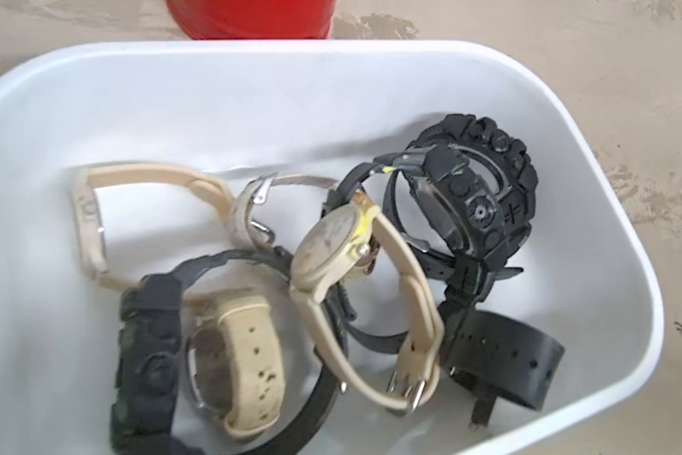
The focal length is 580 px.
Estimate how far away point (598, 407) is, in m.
0.197
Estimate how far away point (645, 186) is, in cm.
37.7
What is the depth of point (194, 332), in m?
0.186
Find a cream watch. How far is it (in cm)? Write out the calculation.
Pixel: (334, 245)
Endpoints: (324, 216), (416, 407)
Size in the image = √((416 - 324)² + (407 - 216)²) = 212 px
Actual size ≈ 7.2 cm
Depth = focal length · actual size / size in the image = 580 · 7.2 / 212 = 19.7 cm
